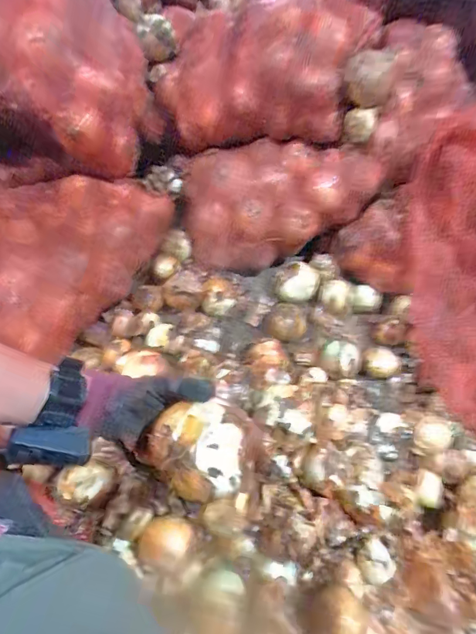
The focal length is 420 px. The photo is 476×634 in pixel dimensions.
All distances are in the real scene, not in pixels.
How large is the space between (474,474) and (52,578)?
2.335 feet

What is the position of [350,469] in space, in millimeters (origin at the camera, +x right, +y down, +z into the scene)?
(182, 245, 672)

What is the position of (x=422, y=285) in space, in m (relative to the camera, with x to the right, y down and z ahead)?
(0.404, -0.069, 0.913)

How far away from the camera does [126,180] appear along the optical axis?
36.07 inches

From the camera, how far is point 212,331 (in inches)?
33.60

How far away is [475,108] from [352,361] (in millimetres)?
560

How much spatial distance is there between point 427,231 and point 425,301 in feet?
0.492

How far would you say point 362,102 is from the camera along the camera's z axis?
0.820 m

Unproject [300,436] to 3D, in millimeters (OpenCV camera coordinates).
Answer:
(100, 191, 666)

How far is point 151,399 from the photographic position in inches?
16.84

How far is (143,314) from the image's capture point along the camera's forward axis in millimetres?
869

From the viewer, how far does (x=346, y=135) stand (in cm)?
85.1

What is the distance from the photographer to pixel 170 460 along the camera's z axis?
367 millimetres

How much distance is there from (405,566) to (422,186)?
715 mm

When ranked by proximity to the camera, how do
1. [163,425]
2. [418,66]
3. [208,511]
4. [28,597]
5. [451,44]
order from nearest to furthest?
1. [28,597]
2. [163,425]
3. [208,511]
4. [451,44]
5. [418,66]

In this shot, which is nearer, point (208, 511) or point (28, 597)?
point (28, 597)

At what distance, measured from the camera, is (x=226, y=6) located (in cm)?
98.1

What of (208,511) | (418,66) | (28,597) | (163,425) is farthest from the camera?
(418,66)

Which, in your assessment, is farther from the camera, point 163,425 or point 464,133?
point 464,133

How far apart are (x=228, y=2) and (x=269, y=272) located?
2.081 feet

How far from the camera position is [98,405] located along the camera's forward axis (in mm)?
423

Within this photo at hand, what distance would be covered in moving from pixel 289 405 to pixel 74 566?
1.404 feet

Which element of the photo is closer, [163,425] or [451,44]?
[163,425]
